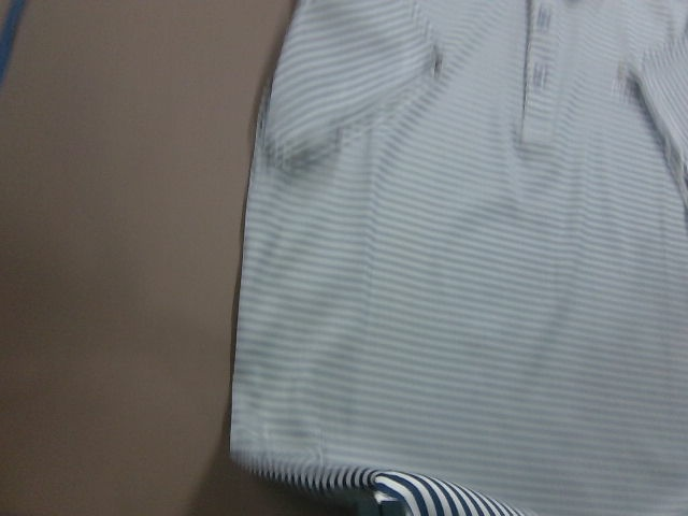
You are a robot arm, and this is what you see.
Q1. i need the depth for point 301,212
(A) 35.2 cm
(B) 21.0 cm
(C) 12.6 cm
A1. (A) 35.2 cm

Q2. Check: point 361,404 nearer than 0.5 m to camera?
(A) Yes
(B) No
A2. (A) Yes

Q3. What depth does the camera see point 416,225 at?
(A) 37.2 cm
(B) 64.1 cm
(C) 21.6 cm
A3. (A) 37.2 cm

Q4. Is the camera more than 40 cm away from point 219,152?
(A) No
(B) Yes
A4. (A) No

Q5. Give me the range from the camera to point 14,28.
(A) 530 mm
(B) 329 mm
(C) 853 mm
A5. (B) 329 mm

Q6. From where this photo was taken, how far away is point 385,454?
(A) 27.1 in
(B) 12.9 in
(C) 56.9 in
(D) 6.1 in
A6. (B) 12.9 in

